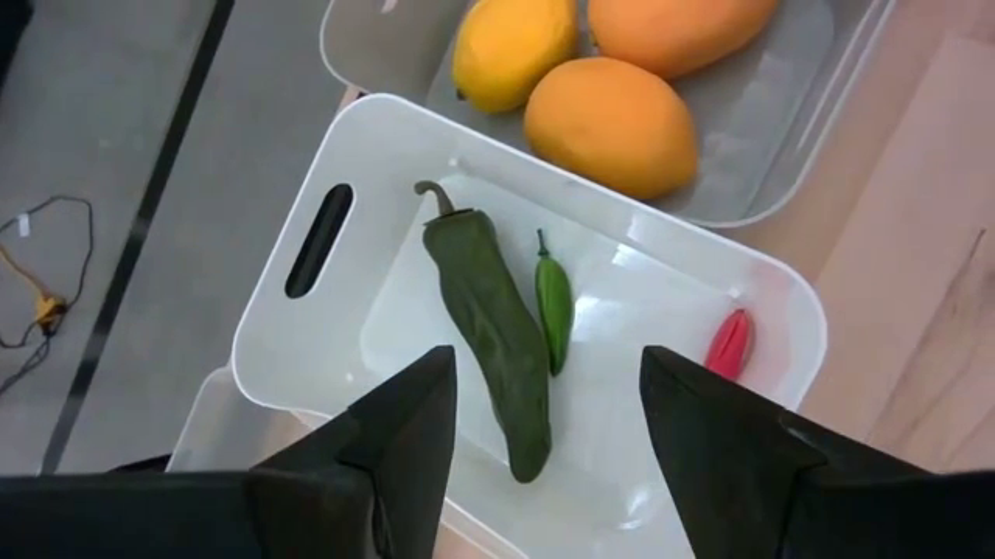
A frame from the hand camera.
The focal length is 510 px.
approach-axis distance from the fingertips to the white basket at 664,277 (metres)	0.12
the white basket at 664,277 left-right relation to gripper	right
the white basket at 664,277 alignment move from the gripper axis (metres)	0.06 to the right, 0.02 down
